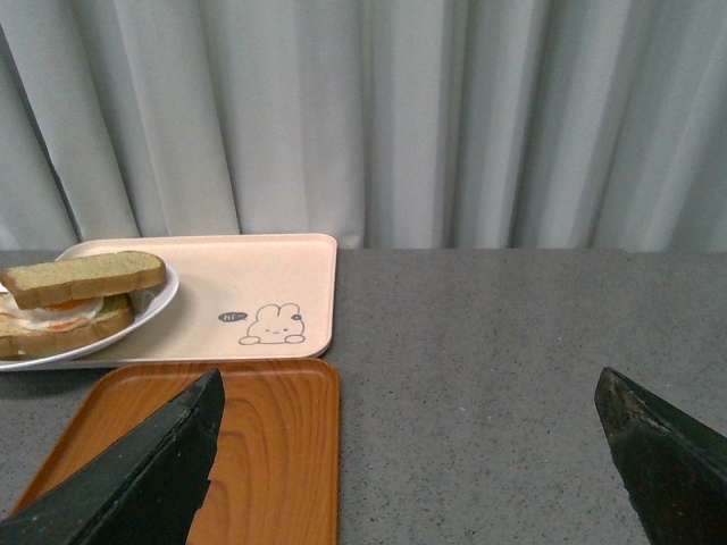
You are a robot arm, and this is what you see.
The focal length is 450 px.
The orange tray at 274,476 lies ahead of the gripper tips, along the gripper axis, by fourteen centimetres.
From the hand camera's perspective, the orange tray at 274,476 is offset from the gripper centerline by twenty-two centimetres down.
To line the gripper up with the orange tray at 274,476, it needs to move eight centimetres left.
